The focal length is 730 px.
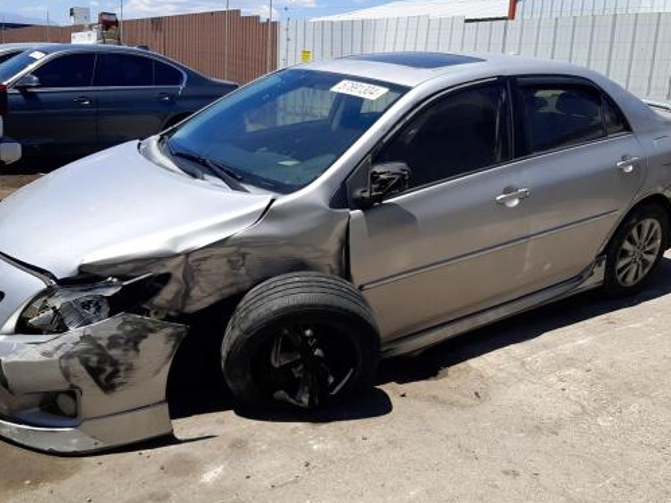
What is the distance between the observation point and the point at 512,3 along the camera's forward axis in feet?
70.2

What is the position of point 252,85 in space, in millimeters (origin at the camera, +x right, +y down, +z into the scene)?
(-548, -1093, 4814)

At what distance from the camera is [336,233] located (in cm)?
353

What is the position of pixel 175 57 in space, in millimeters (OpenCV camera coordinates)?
(-4268, -5185, 19494)

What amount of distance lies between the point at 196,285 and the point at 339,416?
0.97 m

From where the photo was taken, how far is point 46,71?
8.75 m

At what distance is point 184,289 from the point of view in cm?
320

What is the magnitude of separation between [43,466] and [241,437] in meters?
0.85

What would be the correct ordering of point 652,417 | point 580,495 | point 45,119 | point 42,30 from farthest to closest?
point 42,30 > point 45,119 > point 652,417 > point 580,495

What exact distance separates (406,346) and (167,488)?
1.49 m

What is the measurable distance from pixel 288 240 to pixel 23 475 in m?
1.51

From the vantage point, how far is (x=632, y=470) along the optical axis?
3.23 m

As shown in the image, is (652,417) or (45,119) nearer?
(652,417)

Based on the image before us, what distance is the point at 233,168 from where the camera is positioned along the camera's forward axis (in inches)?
152

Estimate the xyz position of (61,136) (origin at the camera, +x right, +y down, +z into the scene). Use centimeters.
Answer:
(-330, -138, 878)

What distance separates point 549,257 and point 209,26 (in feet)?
46.6

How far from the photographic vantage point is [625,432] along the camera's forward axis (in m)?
3.54

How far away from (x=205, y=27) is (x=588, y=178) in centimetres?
1432

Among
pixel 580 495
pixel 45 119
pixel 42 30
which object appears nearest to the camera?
pixel 580 495

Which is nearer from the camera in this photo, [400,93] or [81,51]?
[400,93]

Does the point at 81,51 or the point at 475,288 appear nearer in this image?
the point at 475,288

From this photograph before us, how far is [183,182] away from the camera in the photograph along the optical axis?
145 inches

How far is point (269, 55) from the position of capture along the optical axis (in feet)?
45.5
